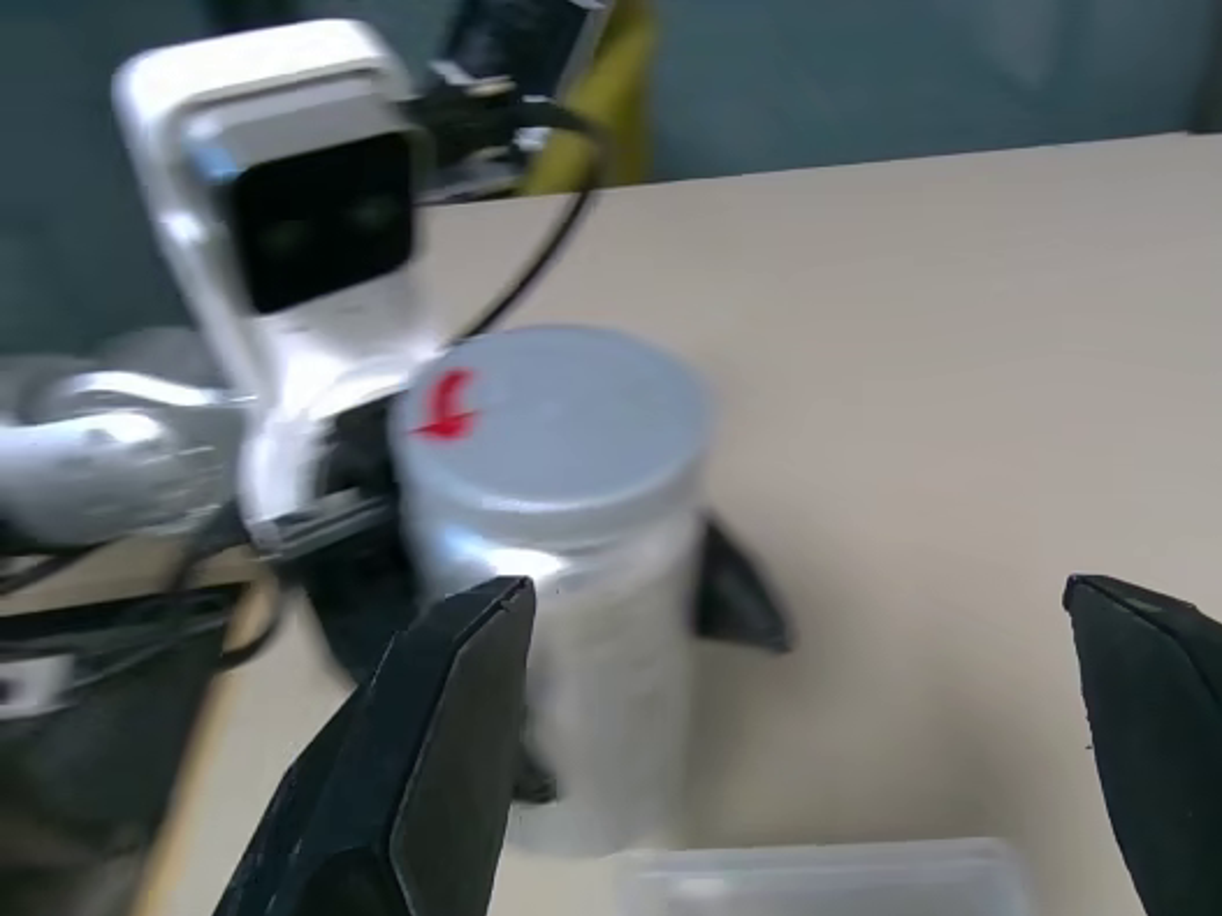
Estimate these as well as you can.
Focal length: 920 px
Before I do anything, I need to know how wide the ribbed grey cap seen at (564, 434) is.
(a) 46 cm
(b) 11 cm
(c) 22 cm
(d) 5 cm
(d) 5 cm
how far away is the red arrow seen at (451, 423) from the ribbed grey cap seen at (564, 434)
(a) 2 cm
(b) 18 cm
(c) 9 cm
(d) 4 cm
(a) 2 cm
